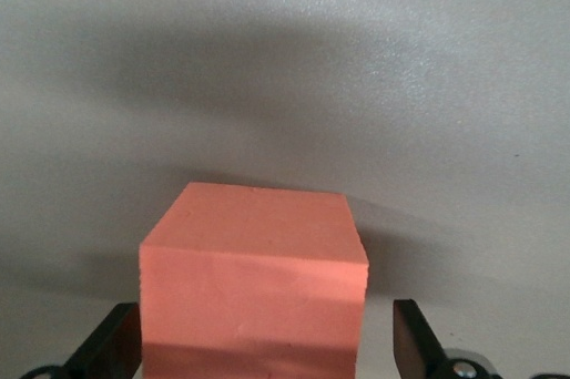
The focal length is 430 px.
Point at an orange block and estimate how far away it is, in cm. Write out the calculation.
Position in the image: (255, 273)
Edge pixels: (141, 298), (363, 298)
Span in pixels = 363 − 141 = 222 px
Real span ≈ 6.1 cm
Depth = focal length × real span ÷ span in pixels = 430 × 6.1 ÷ 222 = 11.8 cm
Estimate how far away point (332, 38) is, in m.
0.158
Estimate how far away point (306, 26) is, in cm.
15.7
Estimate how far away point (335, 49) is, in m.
0.159
